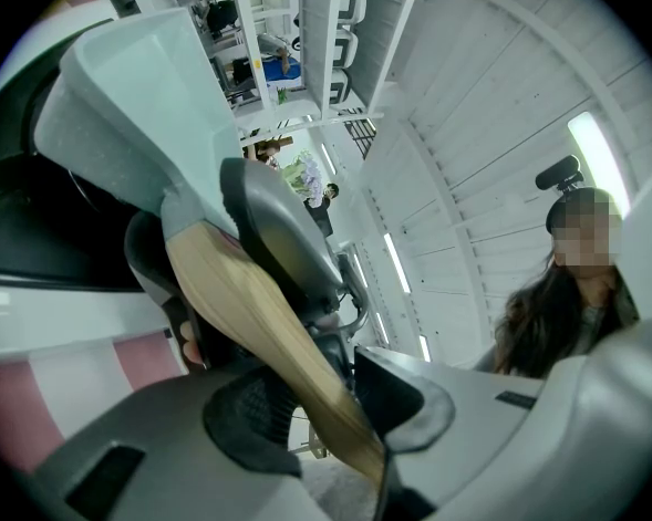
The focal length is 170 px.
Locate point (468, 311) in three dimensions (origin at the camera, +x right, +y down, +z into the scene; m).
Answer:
(2.128, 0.741, 1.965)

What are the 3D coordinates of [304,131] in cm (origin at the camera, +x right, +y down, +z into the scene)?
(-67.5, -407.6, 454.5)

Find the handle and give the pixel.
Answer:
[266, 329]

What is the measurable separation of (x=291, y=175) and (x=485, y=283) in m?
2.46

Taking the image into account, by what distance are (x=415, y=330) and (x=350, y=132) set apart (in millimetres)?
5467

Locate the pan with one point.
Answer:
(143, 106)

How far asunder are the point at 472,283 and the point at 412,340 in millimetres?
2648

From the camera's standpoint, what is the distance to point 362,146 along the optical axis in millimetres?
4000

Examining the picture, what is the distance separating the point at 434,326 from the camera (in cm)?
291.6

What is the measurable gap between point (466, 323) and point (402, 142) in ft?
9.86

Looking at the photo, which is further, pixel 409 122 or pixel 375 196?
pixel 375 196

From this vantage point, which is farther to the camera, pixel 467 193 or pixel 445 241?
pixel 445 241

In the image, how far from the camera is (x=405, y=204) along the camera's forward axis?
2.73 m

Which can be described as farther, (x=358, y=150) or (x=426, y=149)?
(x=358, y=150)

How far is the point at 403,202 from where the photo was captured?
2.79 m

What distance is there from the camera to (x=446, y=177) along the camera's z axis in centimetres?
172.8

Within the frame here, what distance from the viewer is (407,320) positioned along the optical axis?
3659 mm

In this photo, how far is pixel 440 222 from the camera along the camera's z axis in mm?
2127

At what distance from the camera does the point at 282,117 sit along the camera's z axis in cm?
130.2
